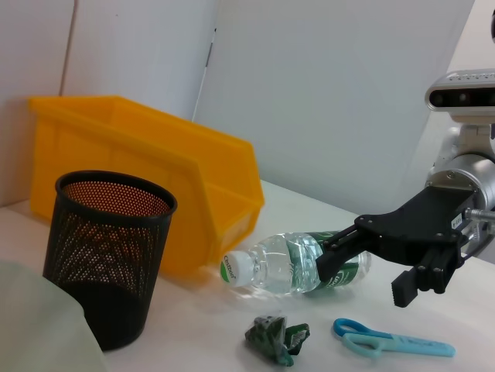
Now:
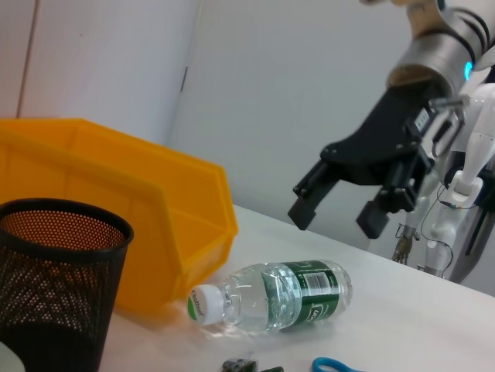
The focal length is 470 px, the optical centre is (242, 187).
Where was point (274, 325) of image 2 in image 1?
[298, 290]
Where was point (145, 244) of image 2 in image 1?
[182, 213]
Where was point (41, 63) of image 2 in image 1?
[82, 43]
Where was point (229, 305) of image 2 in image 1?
[258, 270]
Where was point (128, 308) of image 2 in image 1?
[165, 269]
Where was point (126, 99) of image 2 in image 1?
[156, 75]
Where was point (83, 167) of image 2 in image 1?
[126, 142]
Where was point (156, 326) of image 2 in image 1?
[192, 287]
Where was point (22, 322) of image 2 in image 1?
[83, 279]
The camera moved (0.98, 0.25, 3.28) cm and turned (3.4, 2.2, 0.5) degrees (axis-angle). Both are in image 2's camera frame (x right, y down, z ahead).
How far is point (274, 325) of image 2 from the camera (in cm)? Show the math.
In image 1: (298, 290)
Lens distortion: small
Without the rotation = (298, 290) rotated by (-3.4, -2.2, -0.5) degrees = (281, 319)
Disparity in x = 281 - 274 = 7 px, too small to triangulate
Depth by eye ≈ 42.5 cm
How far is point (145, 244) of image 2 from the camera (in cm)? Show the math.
In image 1: (182, 213)
Lens distortion: small
Without the rotation = (182, 213) rotated by (-3.4, -2.2, -0.5) degrees = (164, 242)
Disparity in x = 164 - 145 = 19 px
Pixels from centre = 164 - 242 = -78 px
Depth = (focal length × move right - pixels from centre × move ahead) / disparity = (470 × 0.98 - (-78) × 3.28) / 19 = (460.6 - (-255.84)) / 19 = 716.44 / 19 = 37.7 cm
